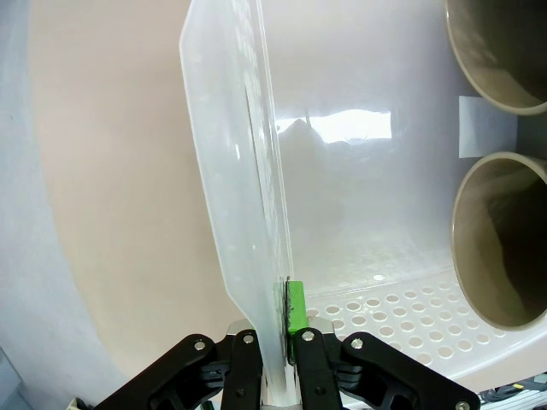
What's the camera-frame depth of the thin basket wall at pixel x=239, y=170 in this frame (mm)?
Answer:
The camera is 75 mm from the thin basket wall at pixel x=239, y=170.
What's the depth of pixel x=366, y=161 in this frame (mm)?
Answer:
The camera is 192 mm from pixel x=366, y=161.
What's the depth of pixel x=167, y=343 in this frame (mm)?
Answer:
The camera is 269 mm from pixel x=167, y=343.
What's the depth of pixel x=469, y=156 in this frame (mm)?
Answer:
The camera is 189 mm from pixel x=469, y=156.
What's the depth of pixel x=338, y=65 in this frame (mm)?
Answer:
The camera is 175 mm from pixel x=338, y=65.
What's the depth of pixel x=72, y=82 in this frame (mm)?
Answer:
The camera is 183 mm from pixel x=72, y=82.
